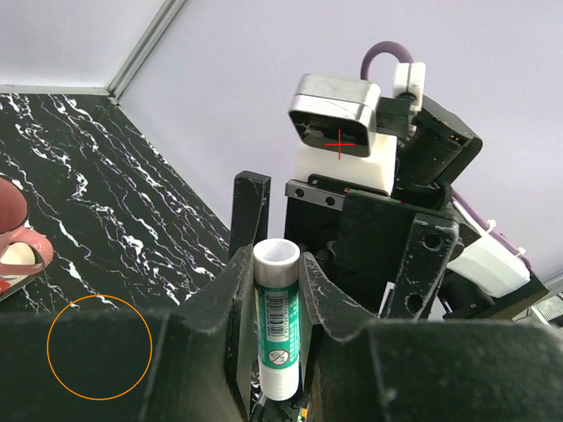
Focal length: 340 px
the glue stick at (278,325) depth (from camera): 149 mm
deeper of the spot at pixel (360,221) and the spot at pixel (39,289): The spot at pixel (39,289)
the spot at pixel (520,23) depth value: 630 mm
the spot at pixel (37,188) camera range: 536 mm
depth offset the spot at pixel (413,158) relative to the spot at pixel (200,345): 187 mm
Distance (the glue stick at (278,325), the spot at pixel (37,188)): 554 mm
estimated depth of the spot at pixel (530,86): 655 mm
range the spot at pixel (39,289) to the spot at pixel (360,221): 453 mm
